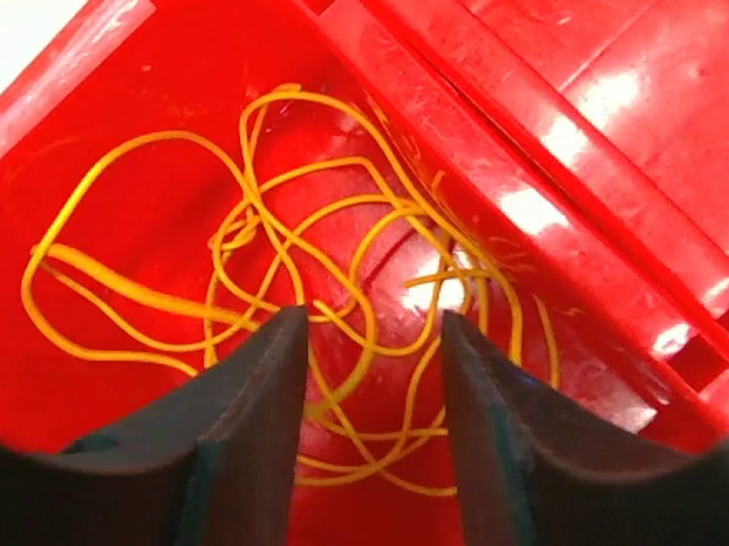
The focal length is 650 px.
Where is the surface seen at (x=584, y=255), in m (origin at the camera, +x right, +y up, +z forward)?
(0.035, 0.003, 0.102)

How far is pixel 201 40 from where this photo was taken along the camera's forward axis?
0.13 meters

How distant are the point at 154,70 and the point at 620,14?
125 millimetres

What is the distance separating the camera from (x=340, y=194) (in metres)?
0.19

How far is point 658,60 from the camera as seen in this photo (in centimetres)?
17.1

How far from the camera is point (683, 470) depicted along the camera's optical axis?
0.131ft

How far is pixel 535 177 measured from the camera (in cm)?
10.5

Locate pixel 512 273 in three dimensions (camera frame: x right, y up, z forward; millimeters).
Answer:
(38, 0, 164)

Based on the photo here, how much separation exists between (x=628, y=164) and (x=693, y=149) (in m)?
0.08

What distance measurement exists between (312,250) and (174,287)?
4.4 cm

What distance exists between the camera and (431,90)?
0.354 feet

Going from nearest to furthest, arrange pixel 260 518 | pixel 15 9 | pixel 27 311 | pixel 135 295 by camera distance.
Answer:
1. pixel 260 518
2. pixel 27 311
3. pixel 135 295
4. pixel 15 9

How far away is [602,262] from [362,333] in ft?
0.31

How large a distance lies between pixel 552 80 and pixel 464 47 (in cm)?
8.1

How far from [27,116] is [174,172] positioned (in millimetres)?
46

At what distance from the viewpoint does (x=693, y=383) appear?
3.88 inches

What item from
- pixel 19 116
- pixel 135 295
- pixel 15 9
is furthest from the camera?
pixel 15 9

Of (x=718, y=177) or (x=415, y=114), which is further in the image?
(x=718, y=177)

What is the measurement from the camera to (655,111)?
6.75 inches

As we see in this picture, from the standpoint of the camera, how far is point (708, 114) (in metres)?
0.17

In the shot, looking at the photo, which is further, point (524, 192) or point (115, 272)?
point (115, 272)

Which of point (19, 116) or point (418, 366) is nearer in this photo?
point (19, 116)

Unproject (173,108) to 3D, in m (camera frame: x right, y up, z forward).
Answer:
(-0.043, 0.037, 0.146)
